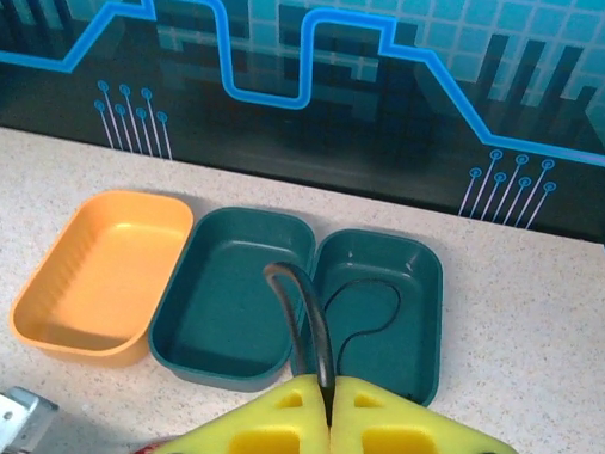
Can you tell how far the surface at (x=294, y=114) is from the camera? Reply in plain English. Around 70 centimeters.
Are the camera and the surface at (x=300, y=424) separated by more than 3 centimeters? yes
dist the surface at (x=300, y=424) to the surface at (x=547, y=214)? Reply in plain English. roughly 75 centimeters
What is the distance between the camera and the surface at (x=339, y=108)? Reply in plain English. It's roughly 67 centimeters from the lens.
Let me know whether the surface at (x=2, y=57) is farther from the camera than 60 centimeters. yes
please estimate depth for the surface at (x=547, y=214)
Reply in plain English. It's 71 centimeters away.
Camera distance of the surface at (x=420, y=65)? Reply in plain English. It's about 60 centimeters away.
